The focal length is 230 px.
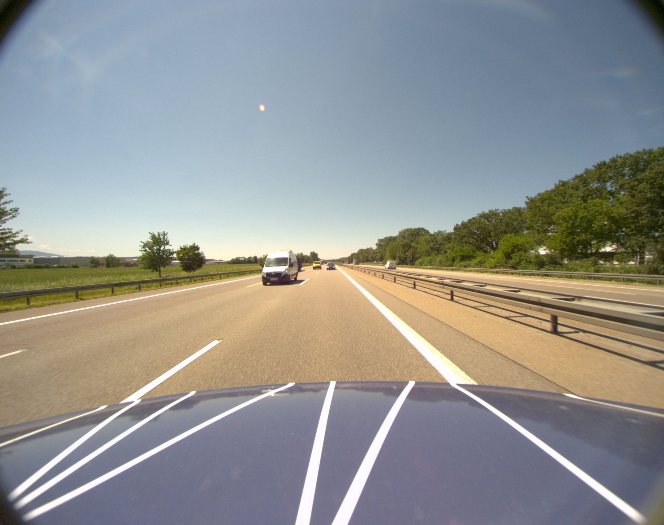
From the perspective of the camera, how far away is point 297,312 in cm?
791

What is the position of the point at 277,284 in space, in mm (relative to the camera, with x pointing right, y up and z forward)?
(-4435, -1551, 18537)

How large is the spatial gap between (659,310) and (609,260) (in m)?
26.3

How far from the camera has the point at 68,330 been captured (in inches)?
258

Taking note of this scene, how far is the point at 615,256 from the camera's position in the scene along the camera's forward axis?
25025mm

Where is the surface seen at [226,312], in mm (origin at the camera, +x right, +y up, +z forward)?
(-3812, -1677, 8302)

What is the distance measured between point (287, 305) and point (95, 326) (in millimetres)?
5725

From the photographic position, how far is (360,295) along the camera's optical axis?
11.6 metres

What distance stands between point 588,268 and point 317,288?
3035 centimetres

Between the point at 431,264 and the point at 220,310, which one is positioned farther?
the point at 431,264

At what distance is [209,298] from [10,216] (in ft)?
42.6

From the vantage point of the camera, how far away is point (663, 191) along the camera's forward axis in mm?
17088

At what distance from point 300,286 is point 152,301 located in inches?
328

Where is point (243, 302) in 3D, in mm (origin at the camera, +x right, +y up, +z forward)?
(-4056, -1660, 10489)

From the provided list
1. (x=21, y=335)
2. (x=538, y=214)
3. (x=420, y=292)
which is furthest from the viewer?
(x=538, y=214)

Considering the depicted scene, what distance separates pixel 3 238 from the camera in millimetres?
13779

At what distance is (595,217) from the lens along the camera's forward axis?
26697 millimetres

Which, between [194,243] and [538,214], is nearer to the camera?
[194,243]

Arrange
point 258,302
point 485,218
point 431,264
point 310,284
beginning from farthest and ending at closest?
point 485,218 > point 431,264 > point 310,284 > point 258,302

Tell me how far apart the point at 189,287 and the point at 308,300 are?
44.7ft

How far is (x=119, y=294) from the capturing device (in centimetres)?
1562

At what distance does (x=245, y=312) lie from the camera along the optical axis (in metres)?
8.27

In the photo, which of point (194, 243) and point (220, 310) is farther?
point (194, 243)
